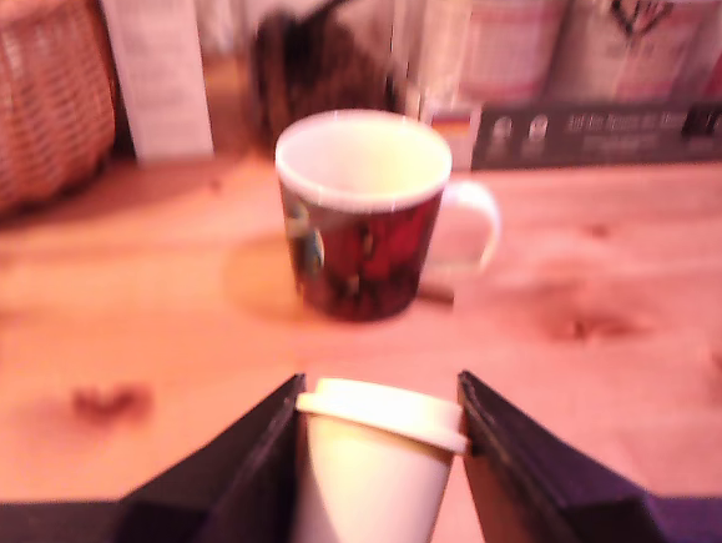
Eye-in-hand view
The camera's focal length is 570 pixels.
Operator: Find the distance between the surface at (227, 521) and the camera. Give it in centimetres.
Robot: 8.2
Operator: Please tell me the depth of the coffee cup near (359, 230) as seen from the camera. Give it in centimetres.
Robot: 24.5
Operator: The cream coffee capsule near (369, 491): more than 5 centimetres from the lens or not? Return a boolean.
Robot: true
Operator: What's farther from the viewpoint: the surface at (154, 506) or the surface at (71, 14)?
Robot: surface at (71, 14)
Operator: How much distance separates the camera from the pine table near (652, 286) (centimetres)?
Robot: 32.6
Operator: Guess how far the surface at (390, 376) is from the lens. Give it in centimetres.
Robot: 26.6
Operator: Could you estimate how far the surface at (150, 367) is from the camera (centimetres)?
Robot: 26.2
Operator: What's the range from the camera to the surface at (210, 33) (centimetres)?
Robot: 55.0
